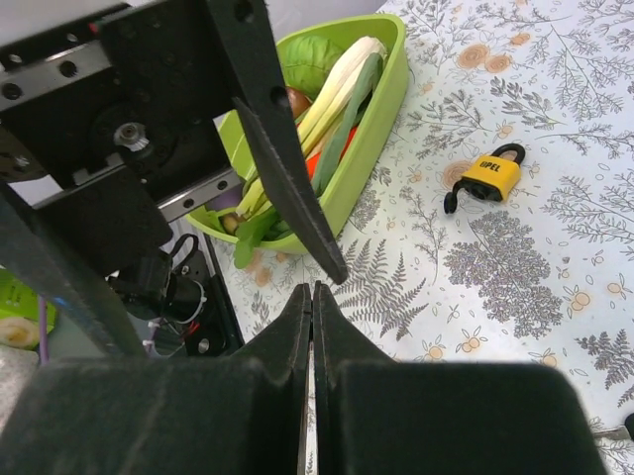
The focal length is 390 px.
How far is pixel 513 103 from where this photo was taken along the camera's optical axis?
0.438 metres

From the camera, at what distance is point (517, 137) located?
418 millimetres

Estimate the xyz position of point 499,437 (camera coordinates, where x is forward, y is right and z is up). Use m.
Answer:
(0.030, 0.014, -0.015)

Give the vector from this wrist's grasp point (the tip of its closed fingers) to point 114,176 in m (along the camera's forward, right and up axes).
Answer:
(0.014, -0.084, 0.047)

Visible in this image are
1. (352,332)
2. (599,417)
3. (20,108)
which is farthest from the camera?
(599,417)

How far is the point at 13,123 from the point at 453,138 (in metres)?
0.431

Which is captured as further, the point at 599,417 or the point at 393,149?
the point at 393,149

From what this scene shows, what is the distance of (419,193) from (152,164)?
340mm

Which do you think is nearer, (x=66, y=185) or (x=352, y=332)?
(x=352, y=332)

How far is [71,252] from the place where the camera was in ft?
0.478

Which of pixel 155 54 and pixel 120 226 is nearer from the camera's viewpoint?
pixel 155 54

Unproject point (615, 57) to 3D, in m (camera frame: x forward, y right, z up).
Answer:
(0.395, 0.306, 0.189)

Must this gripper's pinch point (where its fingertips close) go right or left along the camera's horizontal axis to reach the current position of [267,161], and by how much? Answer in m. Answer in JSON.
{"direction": "left", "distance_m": 0.020}

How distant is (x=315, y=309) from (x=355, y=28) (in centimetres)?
53.5

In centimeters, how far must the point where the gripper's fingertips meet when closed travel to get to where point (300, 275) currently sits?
35.5

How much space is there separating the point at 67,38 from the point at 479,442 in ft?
0.564

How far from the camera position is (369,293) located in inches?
17.20

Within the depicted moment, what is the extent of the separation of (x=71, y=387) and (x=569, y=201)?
420 millimetres

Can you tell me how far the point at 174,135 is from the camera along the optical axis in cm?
16.8

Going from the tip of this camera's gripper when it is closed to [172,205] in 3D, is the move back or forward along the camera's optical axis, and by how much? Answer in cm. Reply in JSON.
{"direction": "forward", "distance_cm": 4.5}

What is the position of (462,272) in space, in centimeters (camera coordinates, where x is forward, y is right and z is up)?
(38.9, 14.5, -3.1)

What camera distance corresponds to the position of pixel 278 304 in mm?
502

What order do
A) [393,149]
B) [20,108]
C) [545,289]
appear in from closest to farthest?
[20,108]
[545,289]
[393,149]

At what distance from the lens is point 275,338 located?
91mm

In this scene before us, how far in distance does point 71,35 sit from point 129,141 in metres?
0.043

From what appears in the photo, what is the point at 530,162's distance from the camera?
0.398 metres

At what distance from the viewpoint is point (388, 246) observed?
0.448m
